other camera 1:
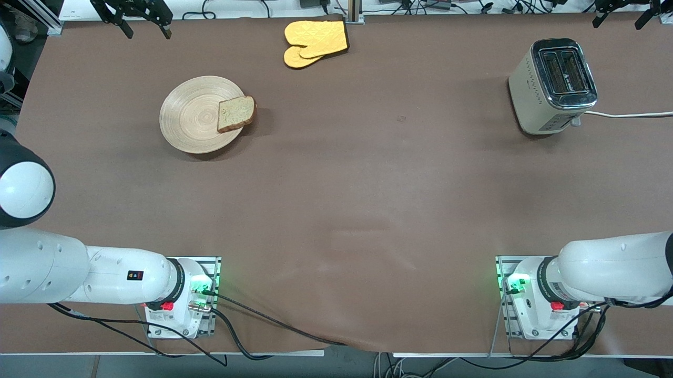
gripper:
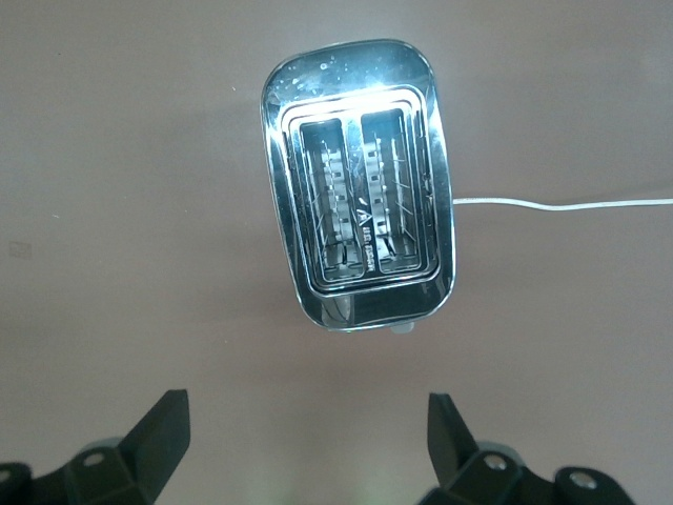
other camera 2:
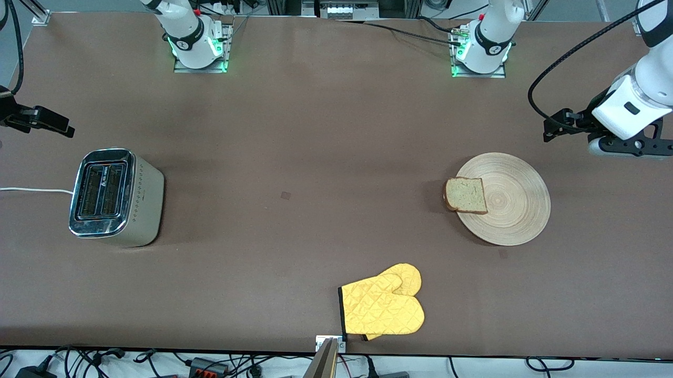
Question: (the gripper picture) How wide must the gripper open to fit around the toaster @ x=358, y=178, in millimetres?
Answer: 153 mm

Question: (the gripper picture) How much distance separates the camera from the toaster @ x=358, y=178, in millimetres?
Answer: 356 mm

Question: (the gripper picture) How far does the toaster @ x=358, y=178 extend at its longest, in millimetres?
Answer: 245 mm

